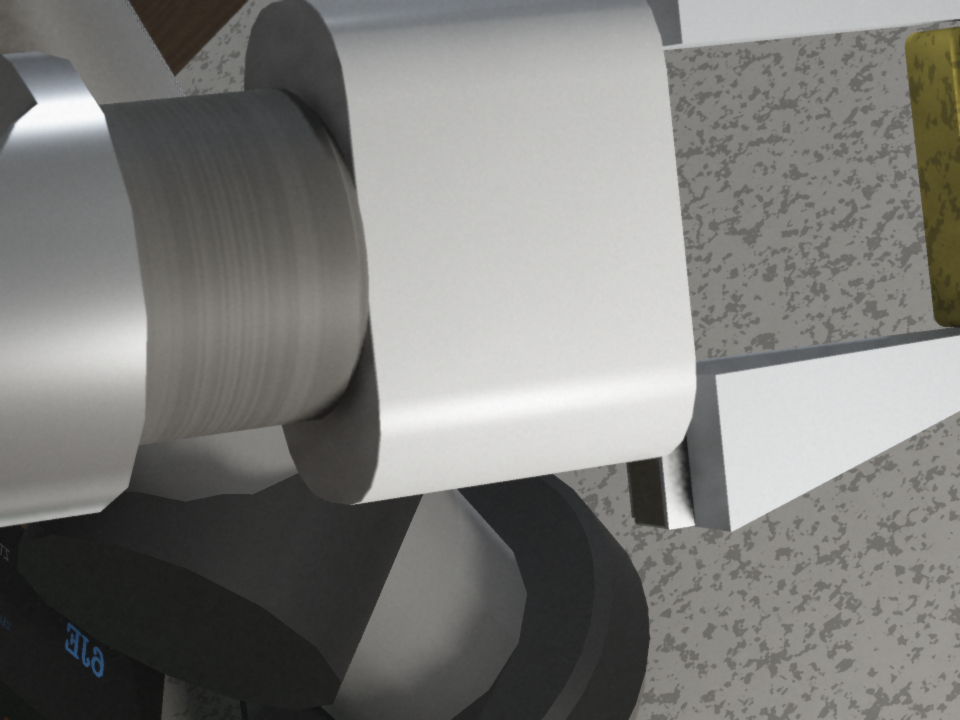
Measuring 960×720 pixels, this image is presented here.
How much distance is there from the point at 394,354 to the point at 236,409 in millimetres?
27

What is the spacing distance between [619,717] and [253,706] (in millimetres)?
117

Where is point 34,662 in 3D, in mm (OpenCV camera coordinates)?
(-138, 93, 985)

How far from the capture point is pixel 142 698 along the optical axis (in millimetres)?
1040

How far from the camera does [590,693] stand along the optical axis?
3.079 feet

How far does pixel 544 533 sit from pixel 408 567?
0.076 meters

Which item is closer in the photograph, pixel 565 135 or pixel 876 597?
pixel 565 135

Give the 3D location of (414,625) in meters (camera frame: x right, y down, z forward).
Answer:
(-0.019, 0.076, 0.916)

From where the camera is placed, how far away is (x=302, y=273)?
506 millimetres

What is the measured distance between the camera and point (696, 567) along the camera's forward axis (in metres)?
0.981

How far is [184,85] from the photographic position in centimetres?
122.1

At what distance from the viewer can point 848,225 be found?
1.029 m

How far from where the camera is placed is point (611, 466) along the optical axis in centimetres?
101.9

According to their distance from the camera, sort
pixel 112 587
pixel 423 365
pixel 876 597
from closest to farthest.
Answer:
pixel 423 365
pixel 112 587
pixel 876 597

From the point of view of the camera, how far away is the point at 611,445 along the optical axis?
1.780ft

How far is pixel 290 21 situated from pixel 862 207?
522 millimetres

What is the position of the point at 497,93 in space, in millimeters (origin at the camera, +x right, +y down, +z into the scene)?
(3, -44, 525)

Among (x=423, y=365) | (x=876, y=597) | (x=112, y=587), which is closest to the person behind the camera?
(x=423, y=365)

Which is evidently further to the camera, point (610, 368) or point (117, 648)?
point (117, 648)

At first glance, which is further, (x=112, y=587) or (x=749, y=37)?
(x=112, y=587)

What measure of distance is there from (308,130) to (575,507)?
0.467 meters

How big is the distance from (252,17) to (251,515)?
0.417 meters

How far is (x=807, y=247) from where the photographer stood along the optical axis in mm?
1032
